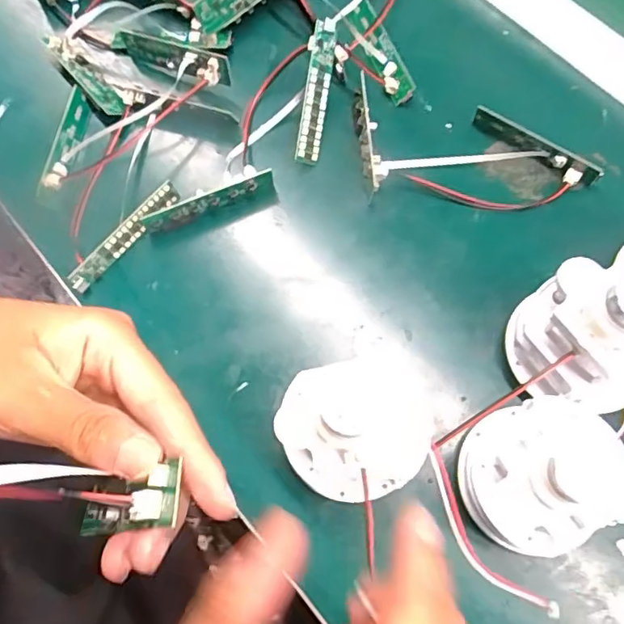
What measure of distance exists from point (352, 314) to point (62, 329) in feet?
0.542

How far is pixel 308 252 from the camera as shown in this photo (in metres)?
0.340

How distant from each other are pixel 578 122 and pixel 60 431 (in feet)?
1.157

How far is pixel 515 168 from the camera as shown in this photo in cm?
34.7

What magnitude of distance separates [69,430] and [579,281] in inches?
8.80

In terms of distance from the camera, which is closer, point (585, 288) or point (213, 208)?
point (585, 288)

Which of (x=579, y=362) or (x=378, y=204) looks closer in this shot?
(x=579, y=362)

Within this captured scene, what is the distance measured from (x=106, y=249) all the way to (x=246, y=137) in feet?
0.379

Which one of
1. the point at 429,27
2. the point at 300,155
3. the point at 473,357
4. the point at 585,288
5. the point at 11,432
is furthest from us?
the point at 429,27

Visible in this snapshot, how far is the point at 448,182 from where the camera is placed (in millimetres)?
345

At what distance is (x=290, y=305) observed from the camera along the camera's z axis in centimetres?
33.2

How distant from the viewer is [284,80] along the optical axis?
0.383 metres

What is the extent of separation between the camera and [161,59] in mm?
378

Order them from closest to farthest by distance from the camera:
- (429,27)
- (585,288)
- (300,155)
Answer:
(585,288) < (300,155) < (429,27)

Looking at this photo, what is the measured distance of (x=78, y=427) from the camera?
19.5 cm

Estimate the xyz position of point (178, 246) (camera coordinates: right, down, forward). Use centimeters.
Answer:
(-8.4, -4.1, 35.1)

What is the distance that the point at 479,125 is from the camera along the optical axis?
354 mm

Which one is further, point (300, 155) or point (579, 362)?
point (300, 155)

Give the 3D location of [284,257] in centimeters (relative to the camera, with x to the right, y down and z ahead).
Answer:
(-1.7, -3.3, 34.2)

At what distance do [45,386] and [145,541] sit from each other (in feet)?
0.213

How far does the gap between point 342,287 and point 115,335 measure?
15.2cm

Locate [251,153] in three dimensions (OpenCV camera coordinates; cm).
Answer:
(-3.9, -10.4, 36.4)

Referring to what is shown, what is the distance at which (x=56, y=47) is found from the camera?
383 mm
